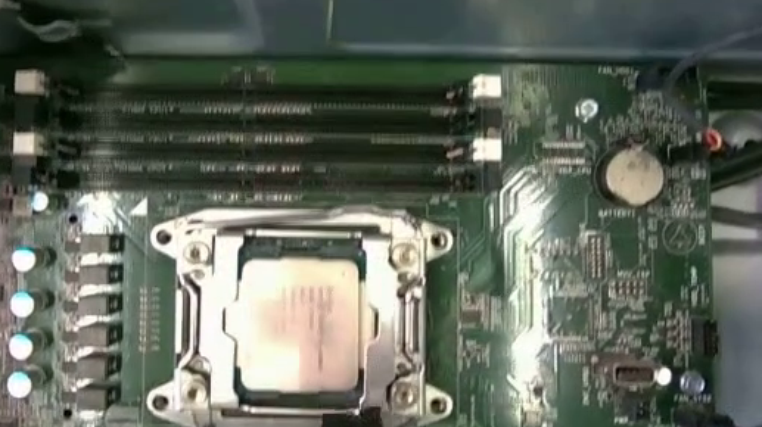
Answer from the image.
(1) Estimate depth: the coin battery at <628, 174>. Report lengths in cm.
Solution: 19.7 centimeters
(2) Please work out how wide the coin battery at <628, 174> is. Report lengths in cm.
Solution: 2.3 centimeters
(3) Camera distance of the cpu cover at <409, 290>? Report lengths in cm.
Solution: 19.4 centimeters
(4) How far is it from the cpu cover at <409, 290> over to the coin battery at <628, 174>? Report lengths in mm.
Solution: 85 millimeters
